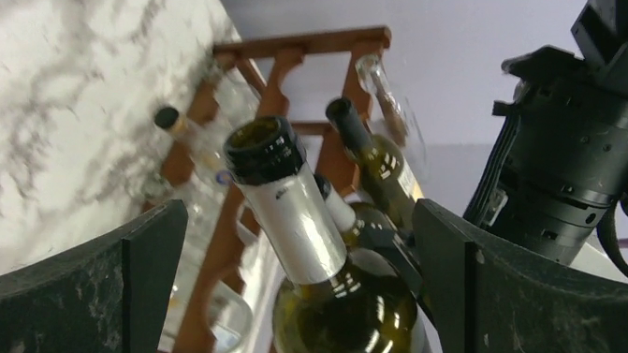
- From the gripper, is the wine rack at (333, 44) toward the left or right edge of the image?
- Right
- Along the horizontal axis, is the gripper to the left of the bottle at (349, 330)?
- Yes
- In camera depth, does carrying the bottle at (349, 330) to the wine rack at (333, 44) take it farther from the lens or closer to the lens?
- Farther
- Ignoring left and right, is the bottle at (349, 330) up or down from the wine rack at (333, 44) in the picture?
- Down
